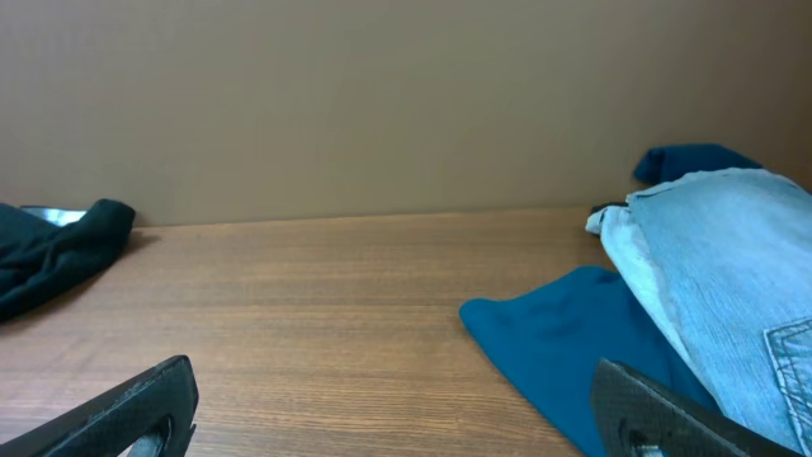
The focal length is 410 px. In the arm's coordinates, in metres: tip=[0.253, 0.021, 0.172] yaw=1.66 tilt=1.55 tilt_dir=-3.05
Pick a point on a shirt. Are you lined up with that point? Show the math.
Shirt: at (572, 343)
Spot straight below the gripper: below the image
Offset right in the image ≈ 0.119 m
Offset up in the image ≈ 0.189 m
Image right, in the arm's axes = (cos(yaw), sin(yaw)) = (cos(1.66), sin(1.66)) = (-0.089, 0.996)
Image up, in the arm's axes = (-sin(yaw), cos(yaw)) = (-0.996, -0.089)
Move = offset right × image right + offset up × image up = 0.119 × (-0.089, 0.996) + 0.189 × (-0.996, -0.089) = (-0.199, 0.102) m
Goal = tip + move = (0.253, 0.021) + (-0.199, 0.102) = (0.054, 0.123) m
Length of the move = √((-0.199)² + 0.102²) = 0.224 m
Lined up (within 0.02 m)? 0.224 ≥ 0.02, so no
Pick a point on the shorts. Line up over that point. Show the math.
Shorts: at (723, 279)
Spot straight below the gripper: below the image
Offset right in the image ≈ 0.235 m
Offset up in the image ≈ 0.198 m
Image right, in the arm's axes = (cos(yaw), sin(yaw)) = (cos(1.66), sin(1.66)) = (-0.089, 0.996)
Image up, in the arm's axes = (-sin(yaw), cos(yaw)) = (-0.996, -0.089)
Move = offset right × image right + offset up × image up = 0.235 × (-0.089, 0.996) + 0.198 × (-0.996, -0.089) = (-0.218, 0.216) m
Goal = tip + move = (0.253, 0.021) + (-0.218, 0.216) = (0.035, 0.237) m
Length of the move = √((-0.218)² + 0.216²) = 0.307 m
Lined up already (within 0.02 m)? 0.307 ≥ 0.02, so no
